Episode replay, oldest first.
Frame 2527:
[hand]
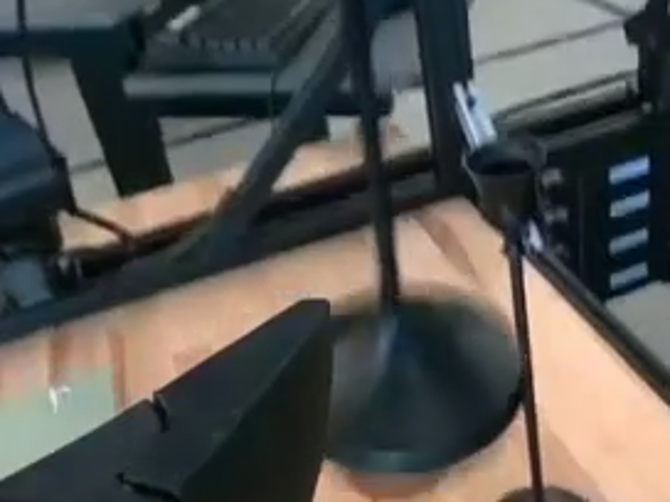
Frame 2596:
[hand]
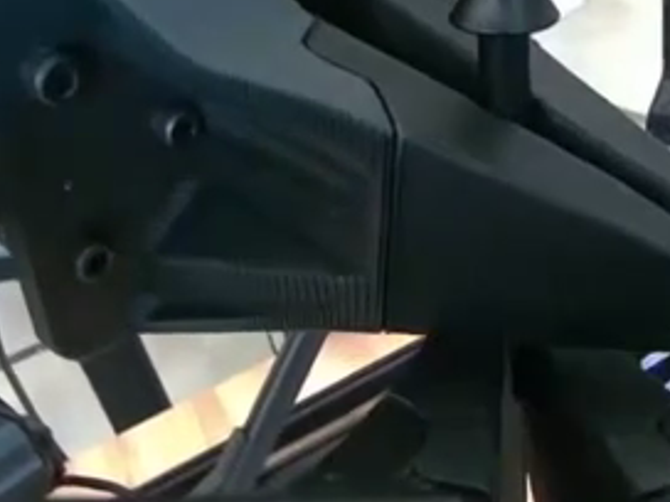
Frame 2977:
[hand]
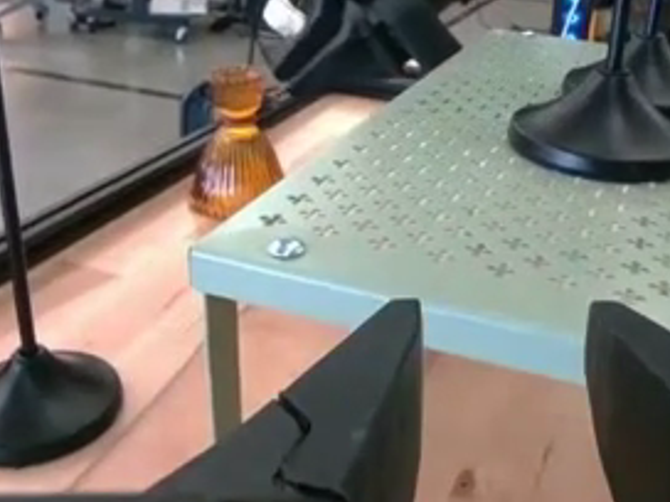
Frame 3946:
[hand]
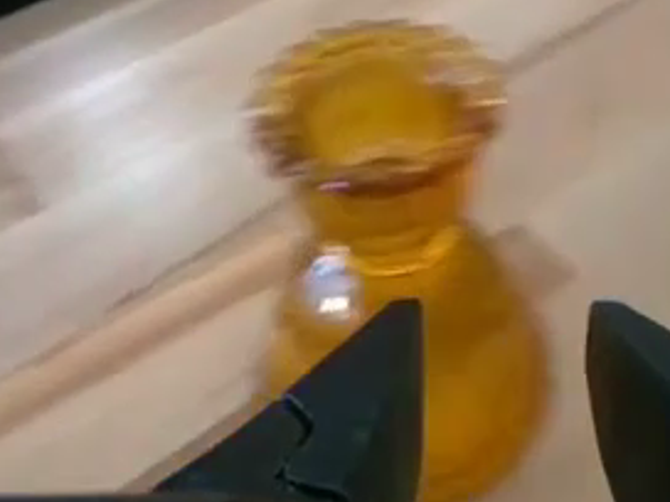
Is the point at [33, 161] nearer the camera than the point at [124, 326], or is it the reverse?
The point at [124, 326], it seems.
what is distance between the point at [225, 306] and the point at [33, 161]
roughly 9.5cm
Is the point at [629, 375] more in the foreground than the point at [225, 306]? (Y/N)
Y
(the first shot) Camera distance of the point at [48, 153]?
59.7cm, roughly.
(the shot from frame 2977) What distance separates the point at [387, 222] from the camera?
Maybe 23.1cm.
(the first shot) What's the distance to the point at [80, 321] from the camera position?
The depth is 67.8cm.
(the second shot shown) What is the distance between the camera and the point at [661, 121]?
That's 63.8cm.
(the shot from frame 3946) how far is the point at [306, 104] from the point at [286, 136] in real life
0.7cm
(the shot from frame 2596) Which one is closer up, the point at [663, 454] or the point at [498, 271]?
That's the point at [663, 454].
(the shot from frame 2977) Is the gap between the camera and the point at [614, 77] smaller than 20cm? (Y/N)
N
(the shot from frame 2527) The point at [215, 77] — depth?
Around 90.9cm.
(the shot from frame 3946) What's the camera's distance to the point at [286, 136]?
Close to 13.7cm.
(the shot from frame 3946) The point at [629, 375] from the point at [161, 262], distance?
~18.0cm
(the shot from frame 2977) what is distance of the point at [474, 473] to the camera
About 33.1cm.
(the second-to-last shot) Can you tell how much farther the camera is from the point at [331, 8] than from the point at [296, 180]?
Looks like 30.7cm.
